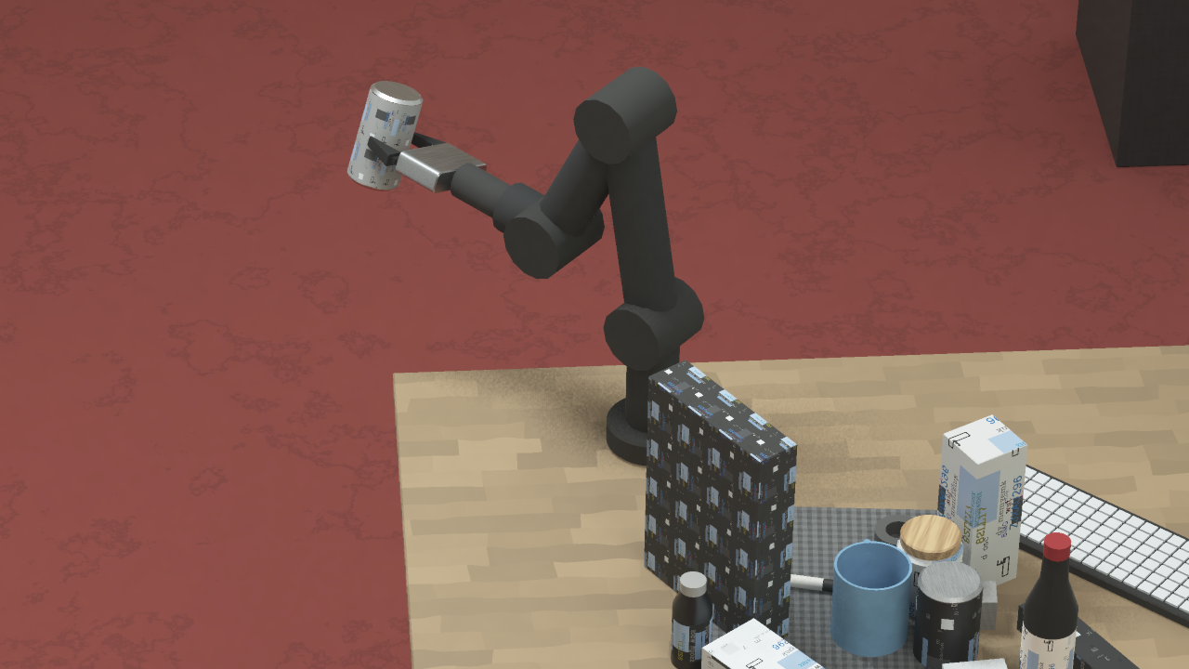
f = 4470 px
estimated depth of the box seen at (719, 498)	5.03 meters.
est. distance the box seen at (719, 498) to the can seen at (387, 127)	0.70 meters.
point (837, 570) observed depth	5.07 meters.
point (742, 627) ↔ point (764, 214) distance	2.00 meters.
Distance (point (627, 236), point (837, 570))	0.48 meters.
the can seen at (387, 127) depth from viewpoint	5.42 meters.
